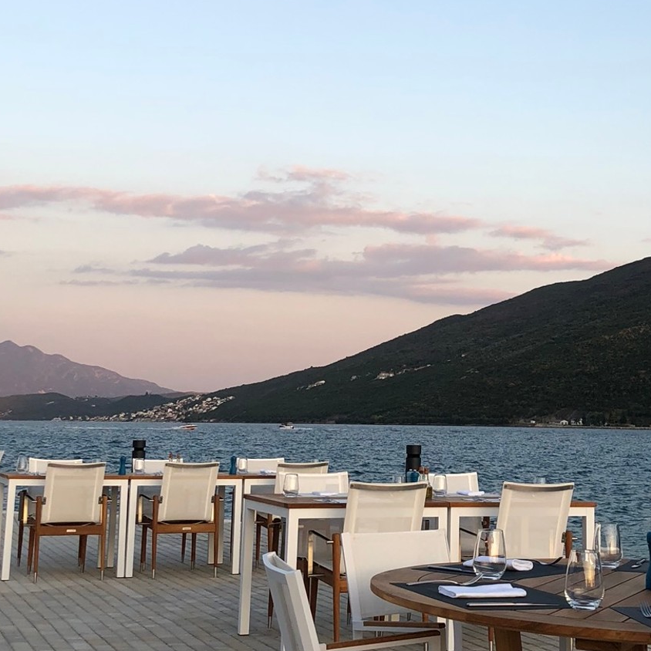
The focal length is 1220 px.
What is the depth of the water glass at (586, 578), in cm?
296.7
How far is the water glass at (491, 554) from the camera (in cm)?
377.5
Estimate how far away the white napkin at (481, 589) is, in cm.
312.3
